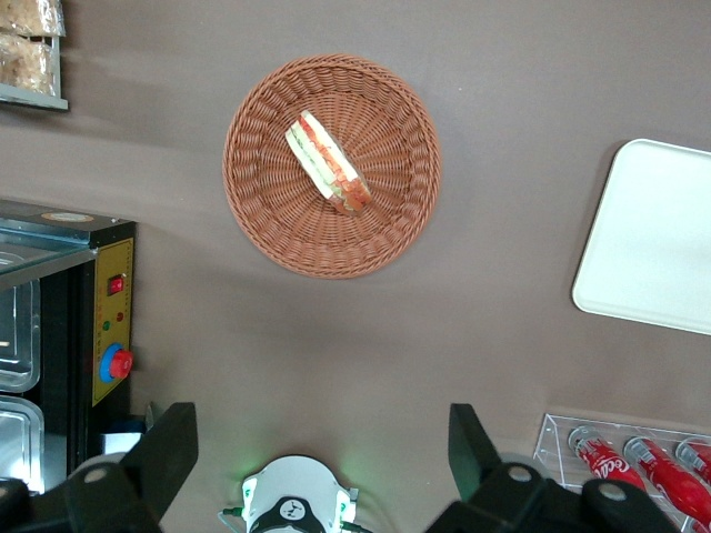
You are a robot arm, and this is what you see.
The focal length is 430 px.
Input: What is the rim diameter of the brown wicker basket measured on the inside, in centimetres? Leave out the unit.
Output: 27.4
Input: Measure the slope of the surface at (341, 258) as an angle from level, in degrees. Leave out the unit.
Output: 46
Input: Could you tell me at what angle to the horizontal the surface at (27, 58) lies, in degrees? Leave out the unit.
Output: 14
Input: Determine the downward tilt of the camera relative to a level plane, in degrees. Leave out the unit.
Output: 77
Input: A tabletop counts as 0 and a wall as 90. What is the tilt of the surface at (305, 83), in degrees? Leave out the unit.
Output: 56
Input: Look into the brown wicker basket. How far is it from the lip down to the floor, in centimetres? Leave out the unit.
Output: 4.2
